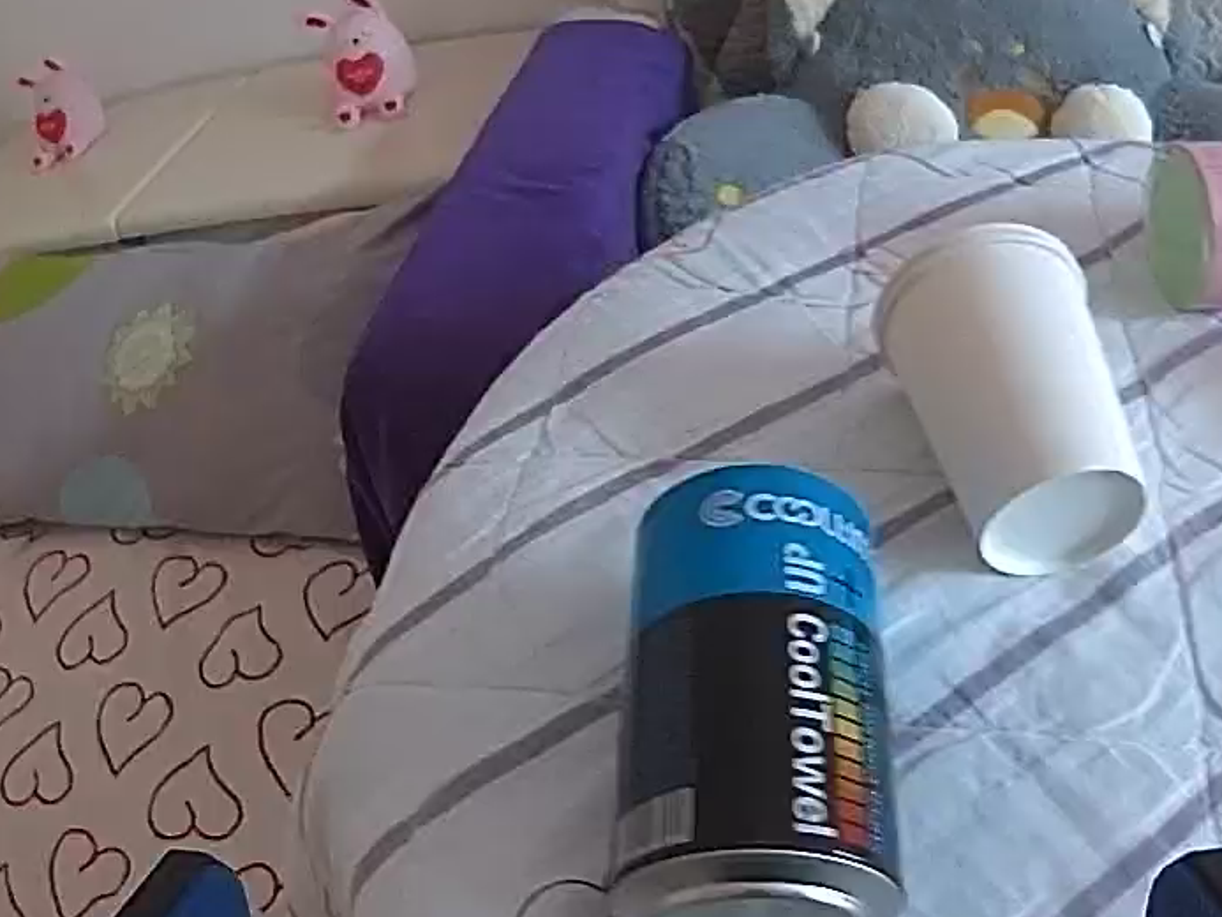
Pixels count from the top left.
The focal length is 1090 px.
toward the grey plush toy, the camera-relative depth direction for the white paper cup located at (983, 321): farther
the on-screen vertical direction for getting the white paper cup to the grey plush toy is up
